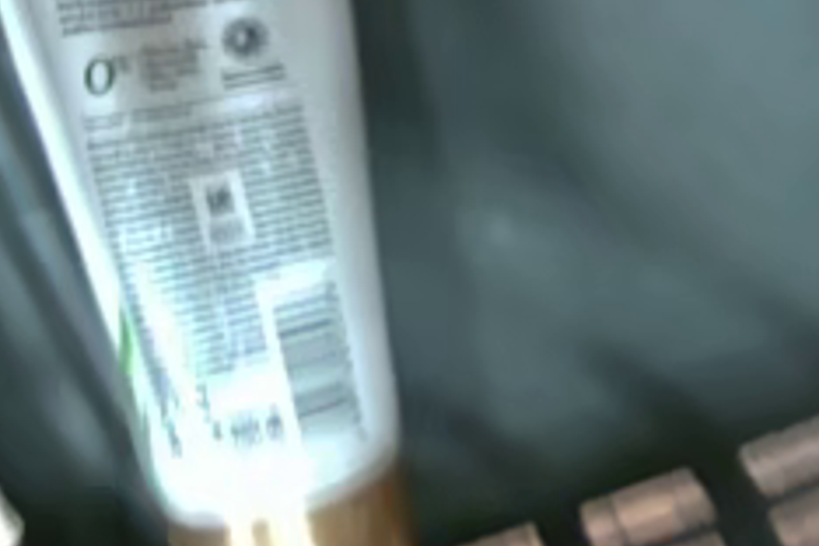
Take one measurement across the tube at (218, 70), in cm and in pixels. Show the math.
True size ≈ 5.7 cm
Endpoints: (39, 128), (353, 28)
Size in pixels = sqrt((353 - 39)^2 + (128 - 28)^2) = 330 px
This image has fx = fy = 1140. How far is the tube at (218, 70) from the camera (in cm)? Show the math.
Depth = focal length * true size / size in pixels = 1140 * 5.7 / 330 = 19.7 cm
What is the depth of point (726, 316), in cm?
25.1
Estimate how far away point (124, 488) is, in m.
0.250
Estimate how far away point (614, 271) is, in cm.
24.7
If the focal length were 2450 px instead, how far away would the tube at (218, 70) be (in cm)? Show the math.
Depth = focal length * true size / size in pixels = 2450 * 5.7 / 330 = 42.3 cm
